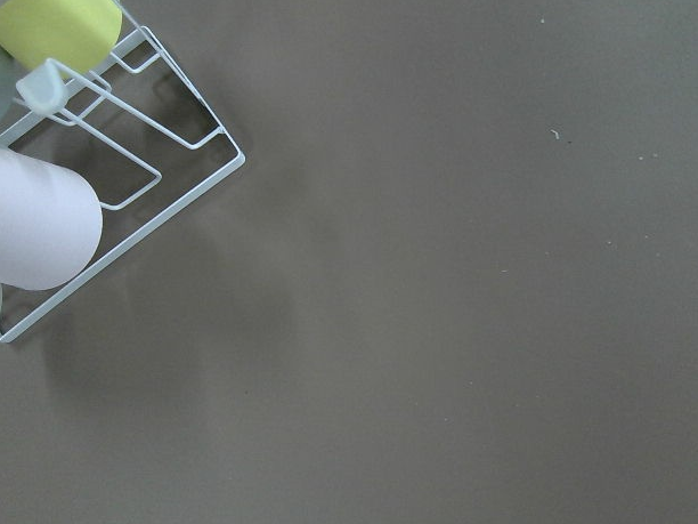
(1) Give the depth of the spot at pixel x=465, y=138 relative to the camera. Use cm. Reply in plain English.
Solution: Maybe 38.4 centimeters.
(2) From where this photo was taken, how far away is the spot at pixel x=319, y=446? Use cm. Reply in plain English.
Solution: It's roughly 36.4 centimeters from the lens.
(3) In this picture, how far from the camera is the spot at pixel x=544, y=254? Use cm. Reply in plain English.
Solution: About 36.8 centimeters.
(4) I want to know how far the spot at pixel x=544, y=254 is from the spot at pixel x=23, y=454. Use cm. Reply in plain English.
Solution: It comes to 39.9 centimeters.
